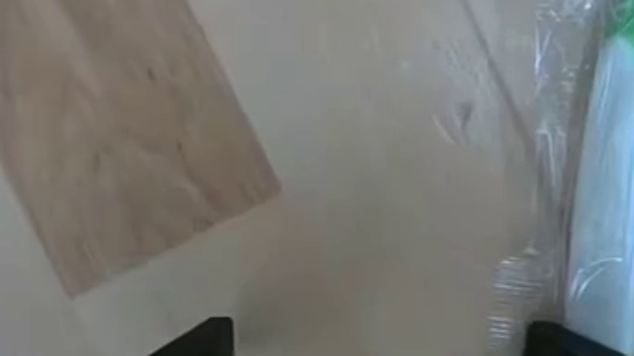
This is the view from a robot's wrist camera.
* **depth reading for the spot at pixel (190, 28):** 0.109 metres
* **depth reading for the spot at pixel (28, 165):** 0.112 metres
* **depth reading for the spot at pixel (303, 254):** 0.108 metres
